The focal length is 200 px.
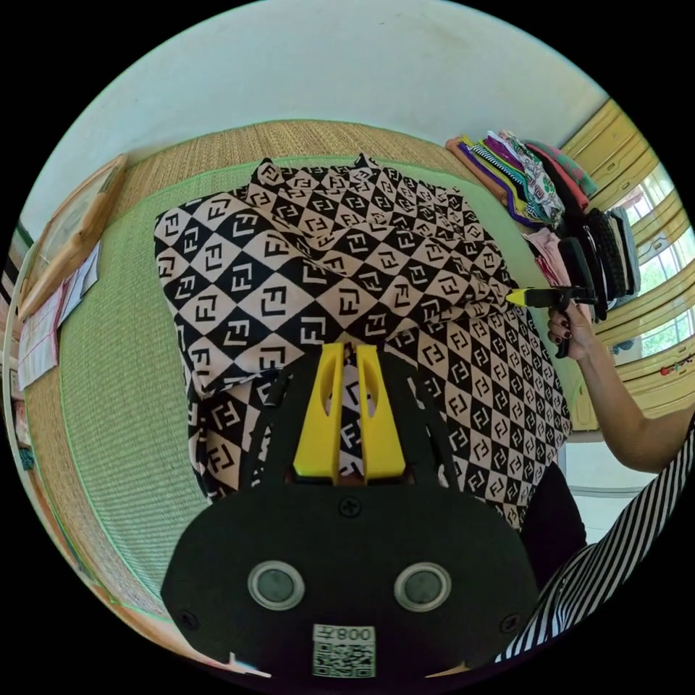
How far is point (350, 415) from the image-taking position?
184 millimetres

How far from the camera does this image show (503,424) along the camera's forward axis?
0.736 ft

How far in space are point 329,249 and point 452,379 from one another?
20.5 centimetres

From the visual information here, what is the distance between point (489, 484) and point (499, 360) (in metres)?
0.17

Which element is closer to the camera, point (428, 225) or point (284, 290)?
point (284, 290)

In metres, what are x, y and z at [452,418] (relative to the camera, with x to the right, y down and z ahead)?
(0.113, 0.073, 0.208)

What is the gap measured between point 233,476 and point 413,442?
0.17 metres

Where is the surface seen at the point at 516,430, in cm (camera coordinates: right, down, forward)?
(24.2, 11.3, 22.8)

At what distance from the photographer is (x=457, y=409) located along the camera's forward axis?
213 millimetres

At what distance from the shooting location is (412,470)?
61 mm

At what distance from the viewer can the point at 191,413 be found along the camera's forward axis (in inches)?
5.46

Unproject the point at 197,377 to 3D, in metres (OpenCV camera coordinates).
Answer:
(-0.133, 0.021, 0.145)

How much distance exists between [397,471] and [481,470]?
8.82 inches

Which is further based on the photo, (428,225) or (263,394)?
(428,225)

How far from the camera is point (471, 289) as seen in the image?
0.24 m

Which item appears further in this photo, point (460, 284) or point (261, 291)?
point (460, 284)

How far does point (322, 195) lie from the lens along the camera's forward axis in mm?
237

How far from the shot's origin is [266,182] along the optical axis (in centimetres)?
20.9

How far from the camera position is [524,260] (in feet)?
1.28

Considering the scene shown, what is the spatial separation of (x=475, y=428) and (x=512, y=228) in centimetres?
62.3

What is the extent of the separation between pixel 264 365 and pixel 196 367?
0.07m
